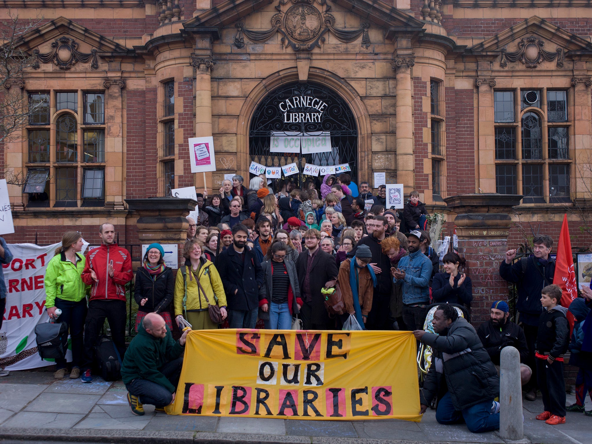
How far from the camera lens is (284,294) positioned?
759 cm

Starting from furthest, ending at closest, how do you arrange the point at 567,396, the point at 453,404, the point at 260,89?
1. the point at 260,89
2. the point at 567,396
3. the point at 453,404

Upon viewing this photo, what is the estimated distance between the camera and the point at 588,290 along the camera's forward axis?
6.66 metres

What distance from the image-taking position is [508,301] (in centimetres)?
888

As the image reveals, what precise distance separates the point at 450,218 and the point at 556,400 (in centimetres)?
980

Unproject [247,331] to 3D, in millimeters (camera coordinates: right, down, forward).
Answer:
(-586, 1306, 6523)

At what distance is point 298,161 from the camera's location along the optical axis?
16.0 m

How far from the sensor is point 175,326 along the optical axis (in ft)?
25.1

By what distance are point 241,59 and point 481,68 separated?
7.24 m

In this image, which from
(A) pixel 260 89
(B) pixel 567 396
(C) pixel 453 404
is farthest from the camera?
(A) pixel 260 89

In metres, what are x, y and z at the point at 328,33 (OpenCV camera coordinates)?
(0.90, -5.22, 15.11)

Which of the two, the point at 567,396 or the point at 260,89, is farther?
the point at 260,89

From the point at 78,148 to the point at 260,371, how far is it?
12.3m

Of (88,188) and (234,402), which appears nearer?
(234,402)

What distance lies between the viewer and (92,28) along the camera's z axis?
1642 centimetres

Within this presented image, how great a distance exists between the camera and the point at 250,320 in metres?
7.48

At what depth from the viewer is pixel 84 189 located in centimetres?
1650

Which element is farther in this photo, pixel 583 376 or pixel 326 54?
pixel 326 54

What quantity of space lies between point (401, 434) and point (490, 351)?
6.61 feet

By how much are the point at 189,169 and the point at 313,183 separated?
135 inches

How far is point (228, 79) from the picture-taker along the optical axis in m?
15.0

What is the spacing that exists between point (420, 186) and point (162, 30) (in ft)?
27.6

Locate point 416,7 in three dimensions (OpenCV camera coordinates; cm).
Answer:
(344, -612, 1555)
